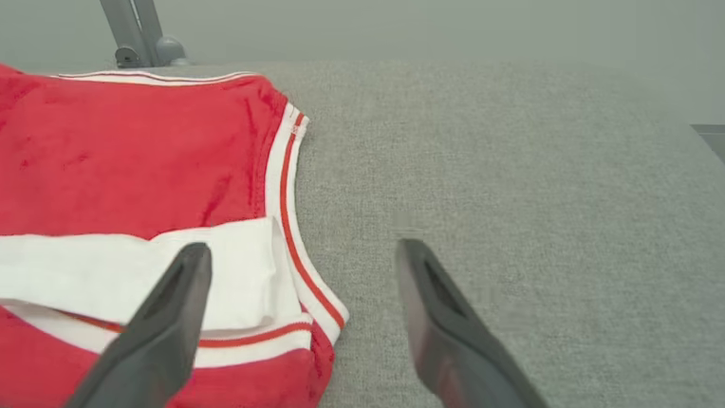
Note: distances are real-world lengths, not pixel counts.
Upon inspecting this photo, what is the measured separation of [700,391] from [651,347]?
0.022 meters

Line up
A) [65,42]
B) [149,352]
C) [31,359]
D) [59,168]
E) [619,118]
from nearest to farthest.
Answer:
[149,352], [31,359], [59,168], [619,118], [65,42]

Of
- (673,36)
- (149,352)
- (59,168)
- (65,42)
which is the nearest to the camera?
(149,352)

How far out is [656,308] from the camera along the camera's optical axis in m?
0.228

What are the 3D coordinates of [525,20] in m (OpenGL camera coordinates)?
(0.217, 0.248, -0.679)

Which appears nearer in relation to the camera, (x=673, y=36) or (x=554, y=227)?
(x=554, y=227)

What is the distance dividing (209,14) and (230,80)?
0.401m

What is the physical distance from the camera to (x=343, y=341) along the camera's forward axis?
0.200 m

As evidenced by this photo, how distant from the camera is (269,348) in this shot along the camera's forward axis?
0.177m

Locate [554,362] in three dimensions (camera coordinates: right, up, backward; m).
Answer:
(0.078, -0.065, -0.204)

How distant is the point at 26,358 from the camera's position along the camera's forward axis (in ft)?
0.563

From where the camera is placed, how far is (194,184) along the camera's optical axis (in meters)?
0.246

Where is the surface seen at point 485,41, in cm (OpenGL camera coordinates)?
(16.9, 22.8, -69.7)

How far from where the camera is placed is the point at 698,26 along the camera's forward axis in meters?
0.702

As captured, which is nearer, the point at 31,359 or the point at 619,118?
the point at 31,359

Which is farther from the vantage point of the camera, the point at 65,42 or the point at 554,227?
the point at 65,42

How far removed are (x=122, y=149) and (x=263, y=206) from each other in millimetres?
99

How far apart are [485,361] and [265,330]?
12.3cm

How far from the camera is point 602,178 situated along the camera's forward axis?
289 mm

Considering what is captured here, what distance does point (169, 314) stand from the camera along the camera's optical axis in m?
0.077

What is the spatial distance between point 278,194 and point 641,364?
17.8cm

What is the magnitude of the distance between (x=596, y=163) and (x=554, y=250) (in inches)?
3.18

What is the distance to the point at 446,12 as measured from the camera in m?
0.665
